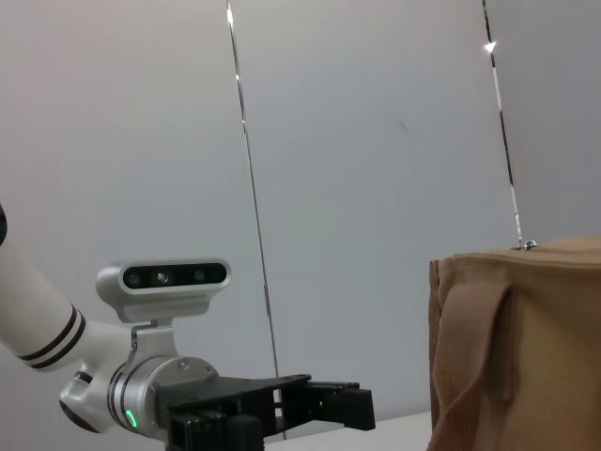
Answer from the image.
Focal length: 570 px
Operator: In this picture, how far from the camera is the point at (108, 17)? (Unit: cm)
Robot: about 79.2 cm
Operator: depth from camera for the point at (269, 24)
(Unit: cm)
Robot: about 84.3 cm
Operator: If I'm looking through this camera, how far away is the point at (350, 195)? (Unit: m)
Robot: about 0.845 m
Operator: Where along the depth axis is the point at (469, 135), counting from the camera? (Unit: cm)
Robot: about 89.4 cm
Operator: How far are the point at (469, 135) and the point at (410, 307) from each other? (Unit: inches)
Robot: about 11.2 in
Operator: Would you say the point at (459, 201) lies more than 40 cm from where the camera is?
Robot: yes
